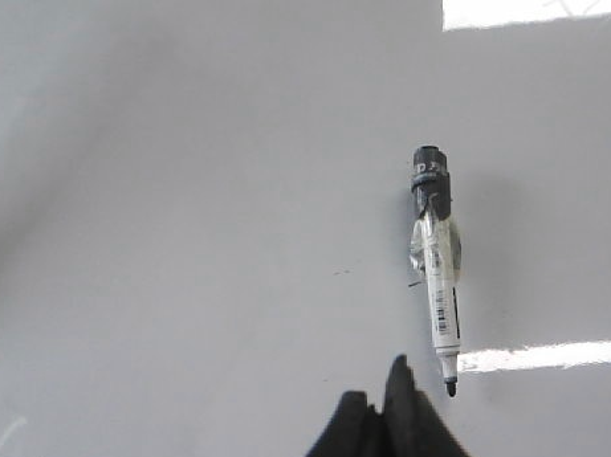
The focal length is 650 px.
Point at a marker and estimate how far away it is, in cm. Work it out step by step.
Pixel: (434, 248)
Edge pixels: (435, 147), (435, 351)
Apparent span = 351 - 147 = 204 px
True span ≈ 11.2 cm
Distance = focal length · true span / apparent span = 650 · 11.2 / 204 = 35.7 cm
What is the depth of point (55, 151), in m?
0.395
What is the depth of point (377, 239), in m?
0.381
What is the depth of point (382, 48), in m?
0.403
